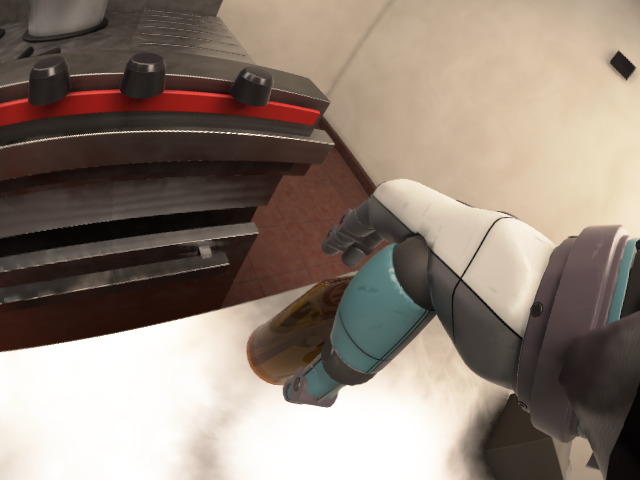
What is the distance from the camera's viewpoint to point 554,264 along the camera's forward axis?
0.165 ft

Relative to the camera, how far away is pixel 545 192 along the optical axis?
1.179m

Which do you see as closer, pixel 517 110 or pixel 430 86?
pixel 517 110

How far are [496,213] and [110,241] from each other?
524 millimetres

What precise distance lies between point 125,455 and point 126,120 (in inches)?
13.24

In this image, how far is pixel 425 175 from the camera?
183.4cm

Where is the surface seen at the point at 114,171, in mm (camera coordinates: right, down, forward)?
(-270, -90, 268)

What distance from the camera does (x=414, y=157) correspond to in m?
1.879

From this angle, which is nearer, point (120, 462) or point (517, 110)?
point (120, 462)

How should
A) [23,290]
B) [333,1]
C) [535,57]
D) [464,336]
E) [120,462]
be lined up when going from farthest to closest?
[333,1] → [535,57] → [23,290] → [120,462] → [464,336]

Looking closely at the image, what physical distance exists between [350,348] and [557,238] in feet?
5.795

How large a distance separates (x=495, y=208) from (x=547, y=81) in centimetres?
94.2

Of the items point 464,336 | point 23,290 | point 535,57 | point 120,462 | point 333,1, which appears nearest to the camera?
point 464,336

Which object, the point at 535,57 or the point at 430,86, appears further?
the point at 430,86

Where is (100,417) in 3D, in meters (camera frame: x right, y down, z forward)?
(-0.186, 0.150, 0.133)

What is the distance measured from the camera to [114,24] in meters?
0.453

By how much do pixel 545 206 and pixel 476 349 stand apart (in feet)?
5.755

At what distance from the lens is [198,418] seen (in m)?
0.181

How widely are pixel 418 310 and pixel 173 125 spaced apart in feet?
1.061

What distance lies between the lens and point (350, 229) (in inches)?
7.81

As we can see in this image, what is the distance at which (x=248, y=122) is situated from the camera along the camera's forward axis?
12.76 inches

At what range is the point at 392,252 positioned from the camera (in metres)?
0.100

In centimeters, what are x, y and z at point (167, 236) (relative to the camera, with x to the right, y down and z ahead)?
(-28.5, -0.7, 44.0)
